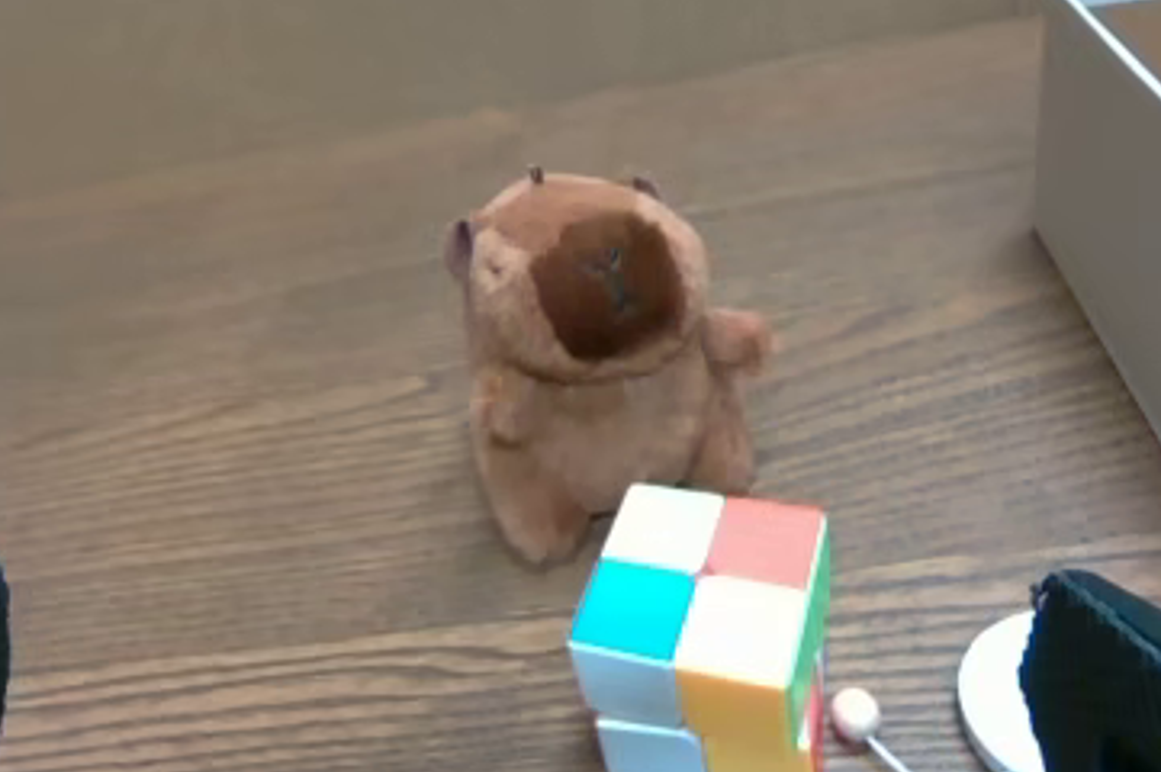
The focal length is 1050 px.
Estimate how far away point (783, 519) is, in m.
0.248
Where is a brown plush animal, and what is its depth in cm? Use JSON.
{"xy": [609, 361], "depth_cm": 28.0}
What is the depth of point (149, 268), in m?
0.534
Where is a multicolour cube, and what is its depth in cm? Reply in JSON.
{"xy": [702, 609], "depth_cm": 23.1}
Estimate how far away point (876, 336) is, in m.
0.375
